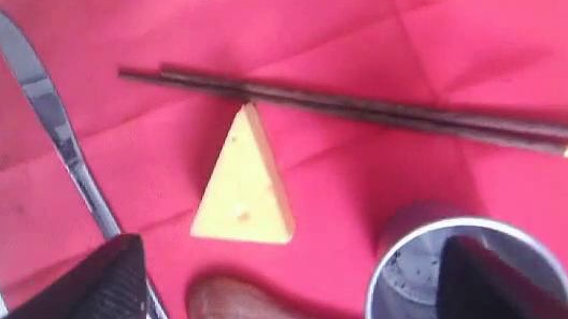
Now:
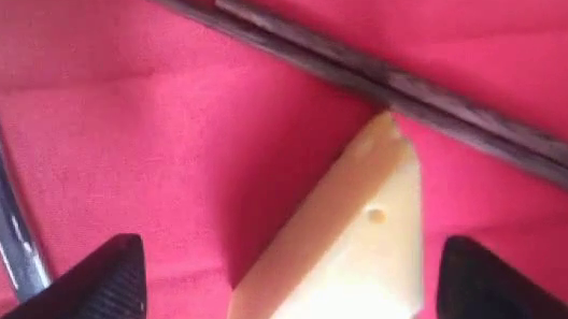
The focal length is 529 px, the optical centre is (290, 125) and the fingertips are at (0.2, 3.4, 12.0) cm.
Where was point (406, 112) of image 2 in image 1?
[258, 101]
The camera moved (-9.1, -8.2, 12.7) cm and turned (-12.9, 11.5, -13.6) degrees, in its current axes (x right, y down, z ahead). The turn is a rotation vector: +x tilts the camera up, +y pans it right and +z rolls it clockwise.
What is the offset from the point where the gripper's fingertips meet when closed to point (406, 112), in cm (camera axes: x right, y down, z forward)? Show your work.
Same point in image 1: (258, 101)
Lens distortion: small
Corrected for the turn = (258, 101) rotated by (12.9, -11.5, 13.6) degrees = (168, -44)
Shift in x = 168 - 406 = -238 px
Pixels from centre = 168 - 290 = -122 px
Depth = (focal length * move right - pixels from centre * move ahead) / shift = (529 * (-9.1) - (-122) * 12.7) / (-238) = (-4813.9 - (-1549.4)) / (-238) = -3264.5 / (-238) = 13.7 cm
Right of the camera = (x - centre x) * depth / focal length = (406 - 290) * 13.7 / 529 = 3.0 cm
Down from the camera = (y - centre y) * depth / focal length = (112 - 125) * 13.7 / 529 = -0.3 cm
Offset = (right, down, depth) - fingertips = (3.0, -0.3, 13.7) - (0.2, 3.4, 12.0) = (2.8, -3.7, 1.7) cm
Between the fingers? no
